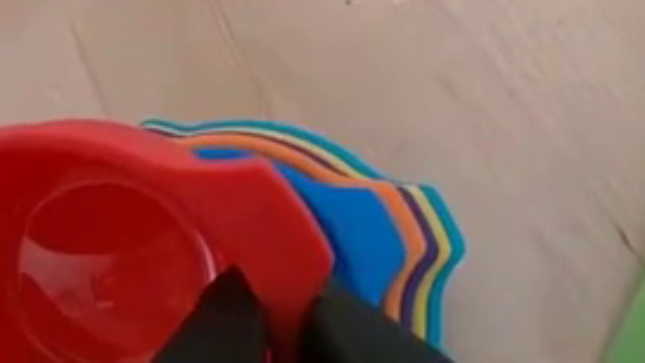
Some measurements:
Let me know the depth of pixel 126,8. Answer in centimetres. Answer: Roughly 24.0 centimetres from the viewpoint.
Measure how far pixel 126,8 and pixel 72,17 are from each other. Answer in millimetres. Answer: Roughly 19 millimetres in a straight line.
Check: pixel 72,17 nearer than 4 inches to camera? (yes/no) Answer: no
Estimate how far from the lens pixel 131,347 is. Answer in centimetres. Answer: Approximately 11.3 centimetres.
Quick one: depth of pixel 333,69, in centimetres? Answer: I'd say 22.3 centimetres.
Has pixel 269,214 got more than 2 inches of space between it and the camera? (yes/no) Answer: yes
